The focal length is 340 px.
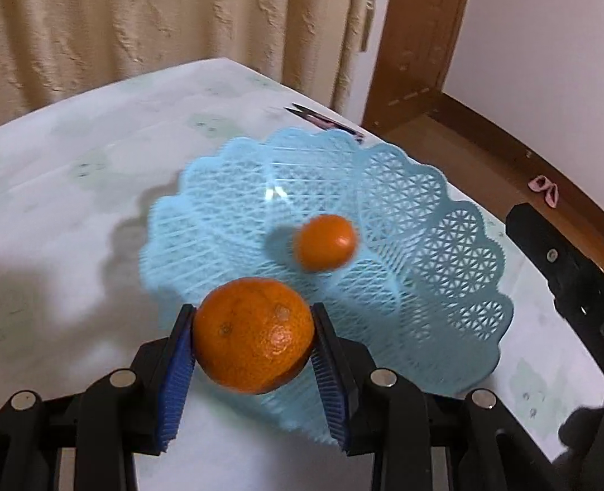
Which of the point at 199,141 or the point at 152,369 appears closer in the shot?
the point at 152,369

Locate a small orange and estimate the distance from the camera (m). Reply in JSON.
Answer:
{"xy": [325, 242], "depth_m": 0.198}

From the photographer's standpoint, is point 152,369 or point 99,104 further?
point 99,104

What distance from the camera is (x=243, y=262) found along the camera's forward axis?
0.741ft

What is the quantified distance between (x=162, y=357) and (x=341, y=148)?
0.217 m

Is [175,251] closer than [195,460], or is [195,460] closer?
[195,460]

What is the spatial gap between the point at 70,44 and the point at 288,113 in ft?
1.558

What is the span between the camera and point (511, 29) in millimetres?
1511

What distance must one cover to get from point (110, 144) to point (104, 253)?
142 millimetres

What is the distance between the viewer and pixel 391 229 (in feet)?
0.834

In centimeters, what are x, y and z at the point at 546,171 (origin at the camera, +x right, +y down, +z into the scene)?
(163.4, -44.5, 180.8)

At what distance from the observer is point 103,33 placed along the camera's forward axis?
0.446 meters

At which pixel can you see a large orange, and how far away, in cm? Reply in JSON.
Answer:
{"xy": [254, 334], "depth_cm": 9.5}

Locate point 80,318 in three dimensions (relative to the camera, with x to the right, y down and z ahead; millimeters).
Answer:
(-137, 49, 181)

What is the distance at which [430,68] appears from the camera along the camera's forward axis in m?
1.757

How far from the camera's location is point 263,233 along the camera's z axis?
9.50 inches

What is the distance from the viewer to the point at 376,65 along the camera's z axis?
1.328 meters

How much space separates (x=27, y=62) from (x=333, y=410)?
630 millimetres

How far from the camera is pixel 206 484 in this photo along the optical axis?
0.454 ft
